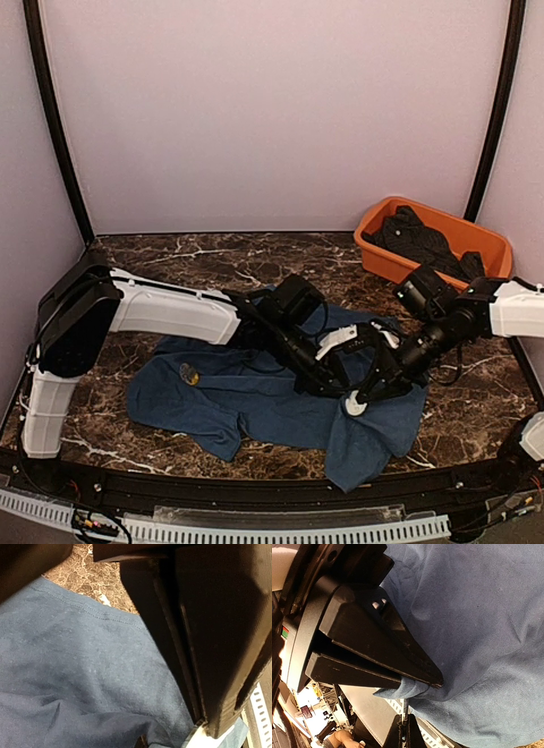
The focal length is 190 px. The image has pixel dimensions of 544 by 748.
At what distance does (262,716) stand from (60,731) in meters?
0.27

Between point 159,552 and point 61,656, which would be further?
point 61,656

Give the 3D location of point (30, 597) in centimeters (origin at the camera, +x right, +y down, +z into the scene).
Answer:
(-11.7, -5.2, 18.6)

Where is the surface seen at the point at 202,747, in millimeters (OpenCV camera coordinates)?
(29, 45, 73)

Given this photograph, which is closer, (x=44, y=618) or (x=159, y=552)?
(x=159, y=552)

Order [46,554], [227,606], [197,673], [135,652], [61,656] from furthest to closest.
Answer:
1. [46,554]
2. [135,652]
3. [61,656]
4. [197,673]
5. [227,606]

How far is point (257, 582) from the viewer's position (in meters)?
0.02

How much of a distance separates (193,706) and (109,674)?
0.395ft

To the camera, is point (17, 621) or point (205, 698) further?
point (17, 621)

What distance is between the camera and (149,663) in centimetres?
19.2

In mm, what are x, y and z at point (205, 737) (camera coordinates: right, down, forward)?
(29, 40, 72)

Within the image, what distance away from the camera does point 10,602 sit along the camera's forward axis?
6.83 inches

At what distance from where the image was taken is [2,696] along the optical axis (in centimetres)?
13.1

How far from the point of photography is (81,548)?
9.92 inches

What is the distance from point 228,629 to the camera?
0.03 metres

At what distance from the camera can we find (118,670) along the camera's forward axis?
181 mm

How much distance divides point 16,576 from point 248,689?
0.24 m

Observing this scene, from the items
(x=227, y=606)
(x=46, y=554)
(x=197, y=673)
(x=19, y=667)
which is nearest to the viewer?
(x=227, y=606)

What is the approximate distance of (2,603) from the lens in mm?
170

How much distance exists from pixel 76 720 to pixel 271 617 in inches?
6.04

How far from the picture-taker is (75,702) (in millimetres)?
156

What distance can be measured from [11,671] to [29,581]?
0.11 metres

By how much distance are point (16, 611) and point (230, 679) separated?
20.1cm
